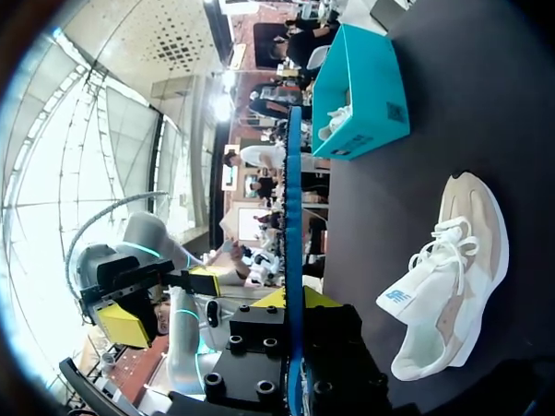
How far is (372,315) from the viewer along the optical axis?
422 millimetres

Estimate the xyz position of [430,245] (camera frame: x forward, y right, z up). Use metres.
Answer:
(0.173, 0.178, -0.043)

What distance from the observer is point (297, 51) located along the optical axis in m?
1.422

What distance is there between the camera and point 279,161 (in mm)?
2509

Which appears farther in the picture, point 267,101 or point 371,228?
point 267,101

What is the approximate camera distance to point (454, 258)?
129 mm

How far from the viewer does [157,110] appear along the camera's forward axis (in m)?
4.651

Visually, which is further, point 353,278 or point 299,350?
point 353,278

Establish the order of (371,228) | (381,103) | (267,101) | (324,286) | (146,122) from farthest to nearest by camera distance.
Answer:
(146,122) → (267,101) → (324,286) → (371,228) → (381,103)

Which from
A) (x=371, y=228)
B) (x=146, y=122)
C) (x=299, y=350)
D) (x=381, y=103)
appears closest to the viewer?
(x=299, y=350)

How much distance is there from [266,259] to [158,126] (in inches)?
201.96

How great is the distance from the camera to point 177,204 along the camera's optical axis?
18.616 feet

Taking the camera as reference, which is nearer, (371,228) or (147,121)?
(371,228)

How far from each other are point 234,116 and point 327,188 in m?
4.340

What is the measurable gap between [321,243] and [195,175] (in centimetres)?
493.4

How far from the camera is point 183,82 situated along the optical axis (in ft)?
14.901

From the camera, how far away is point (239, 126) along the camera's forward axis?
221.81 inches

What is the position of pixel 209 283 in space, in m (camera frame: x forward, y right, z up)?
(0.164, -0.064, -0.069)

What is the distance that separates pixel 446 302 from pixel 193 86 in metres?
6.537

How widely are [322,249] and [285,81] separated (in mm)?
4704

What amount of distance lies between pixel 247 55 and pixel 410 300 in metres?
6.702

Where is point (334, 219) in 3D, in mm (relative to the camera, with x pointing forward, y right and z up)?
(825, 248, -48)

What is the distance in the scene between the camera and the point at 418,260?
0.594 ft
